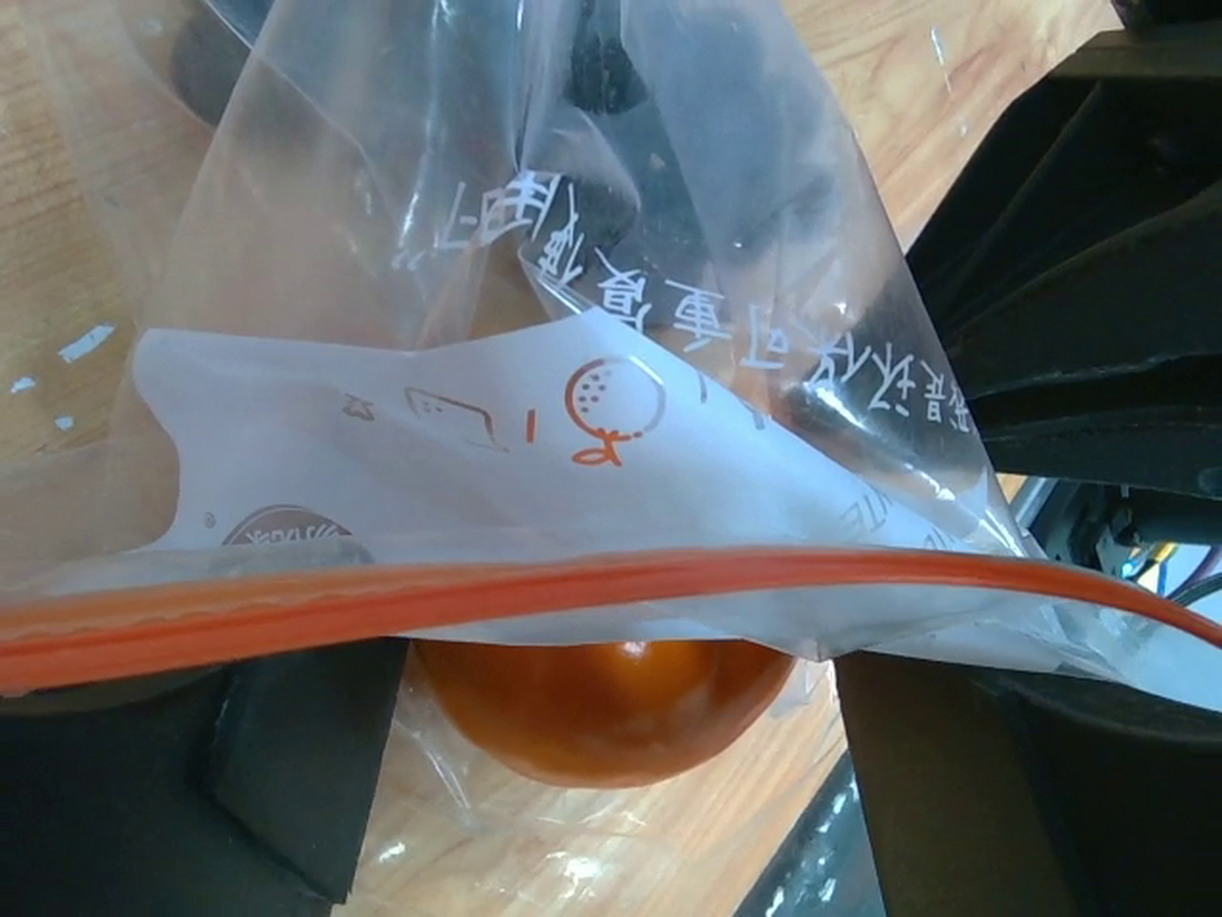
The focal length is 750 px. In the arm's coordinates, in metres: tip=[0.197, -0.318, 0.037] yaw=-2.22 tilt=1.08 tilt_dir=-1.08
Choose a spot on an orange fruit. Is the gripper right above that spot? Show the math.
Orange fruit: pixel (602, 703)
Where the gripper would land: (619, 558)
Gap right in the image: about -0.020 m
Gap up in the image: about -0.022 m
Image right, in the arm's axes = (cos(yaw), sin(yaw)) = (cos(-2.22), sin(-2.22)) = (-0.605, -0.797)
Image up, in the arm's axes = (-sin(yaw), cos(yaw)) = (0.797, -0.605)
Move = gap right * image right + gap up * image up = -0.020 * (-0.605, -0.797) + (-0.022) * (0.797, -0.605) = (-0.005, 0.029) m
New position = tip + move = (0.197, -0.318) + (-0.005, 0.029) = (0.192, -0.289) m
Length of the move = sqrt((-0.005)^2 + 0.029^2) = 0.029 m
Lined up (within 0.02 m)? 0.029 >= 0.02, so no
